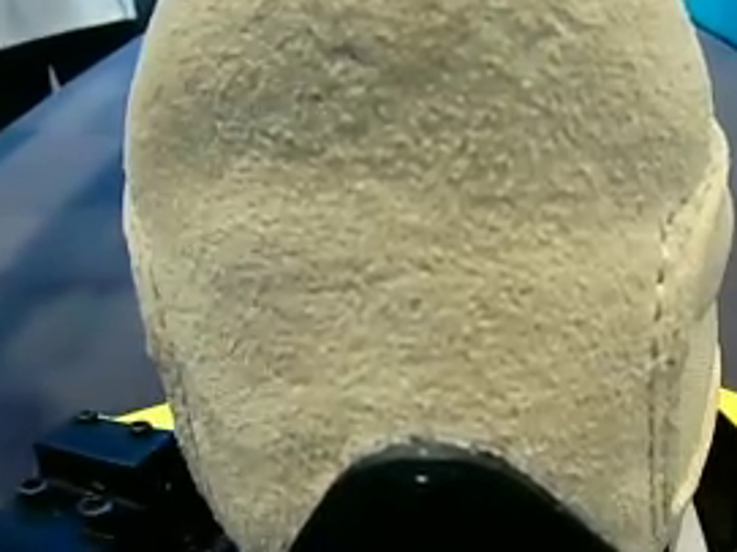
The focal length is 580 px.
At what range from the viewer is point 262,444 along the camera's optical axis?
62 millimetres

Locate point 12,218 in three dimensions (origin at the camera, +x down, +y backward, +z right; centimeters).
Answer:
(-2.3, -28.8, -21.0)

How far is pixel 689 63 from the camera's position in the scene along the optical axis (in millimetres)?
49

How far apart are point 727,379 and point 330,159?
13.1 cm

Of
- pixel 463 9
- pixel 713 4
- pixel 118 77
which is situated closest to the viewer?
pixel 463 9

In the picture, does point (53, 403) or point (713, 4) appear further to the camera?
point (713, 4)

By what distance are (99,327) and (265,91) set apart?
0.174 meters

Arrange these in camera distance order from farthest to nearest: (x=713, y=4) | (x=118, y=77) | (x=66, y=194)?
(x=118, y=77) > (x=713, y=4) > (x=66, y=194)

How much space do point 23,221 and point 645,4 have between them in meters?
0.326

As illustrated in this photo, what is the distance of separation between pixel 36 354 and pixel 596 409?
0.200 m

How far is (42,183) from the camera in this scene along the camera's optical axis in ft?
1.059

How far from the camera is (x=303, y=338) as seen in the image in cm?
5.7

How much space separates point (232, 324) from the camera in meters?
0.060

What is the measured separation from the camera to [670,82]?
1.92 inches

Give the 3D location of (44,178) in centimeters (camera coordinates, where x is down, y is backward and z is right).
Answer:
(-5.4, -33.0, -21.5)

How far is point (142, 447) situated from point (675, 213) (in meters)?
0.080

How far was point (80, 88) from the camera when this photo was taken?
526 millimetres

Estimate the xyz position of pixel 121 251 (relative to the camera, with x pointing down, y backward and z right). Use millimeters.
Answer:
(-7, -239, -111)

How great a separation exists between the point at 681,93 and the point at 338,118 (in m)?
0.034

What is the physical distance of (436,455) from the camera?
5.4cm

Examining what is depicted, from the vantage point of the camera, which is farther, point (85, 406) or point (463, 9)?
point (85, 406)

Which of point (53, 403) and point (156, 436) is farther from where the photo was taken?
point (53, 403)

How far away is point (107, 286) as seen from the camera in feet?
0.714
